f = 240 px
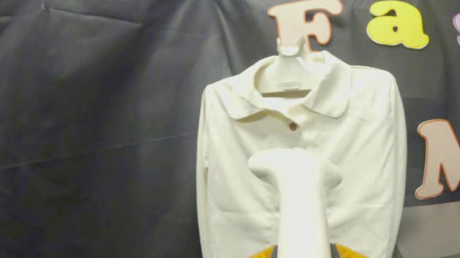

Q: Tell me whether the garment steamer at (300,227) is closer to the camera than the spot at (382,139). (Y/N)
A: Y.
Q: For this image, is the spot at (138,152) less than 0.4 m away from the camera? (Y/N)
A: N.
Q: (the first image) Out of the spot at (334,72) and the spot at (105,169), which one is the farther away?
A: The spot at (105,169).
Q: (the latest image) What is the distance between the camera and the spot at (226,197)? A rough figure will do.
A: 0.45 m.
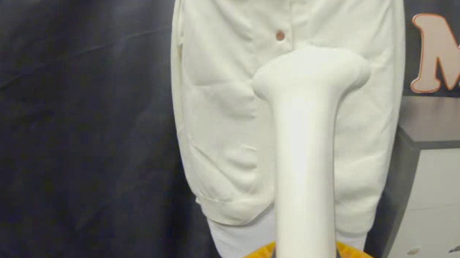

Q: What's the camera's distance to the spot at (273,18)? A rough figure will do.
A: 0.34 m.
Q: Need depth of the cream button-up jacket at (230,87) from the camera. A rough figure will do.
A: 0.39 m.
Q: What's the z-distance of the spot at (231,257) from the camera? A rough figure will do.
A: 0.51 m.
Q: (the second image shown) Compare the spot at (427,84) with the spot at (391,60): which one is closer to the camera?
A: The spot at (391,60).
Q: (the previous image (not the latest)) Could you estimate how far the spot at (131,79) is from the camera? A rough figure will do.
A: 0.61 m.
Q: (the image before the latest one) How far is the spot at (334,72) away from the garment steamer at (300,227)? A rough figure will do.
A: 0.36 m.
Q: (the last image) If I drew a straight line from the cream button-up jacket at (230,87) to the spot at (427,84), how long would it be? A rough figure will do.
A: 0.62 m.
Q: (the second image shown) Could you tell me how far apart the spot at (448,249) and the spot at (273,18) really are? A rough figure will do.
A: 0.68 m.
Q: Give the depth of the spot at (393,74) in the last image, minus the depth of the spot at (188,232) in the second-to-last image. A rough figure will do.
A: -0.33 m.
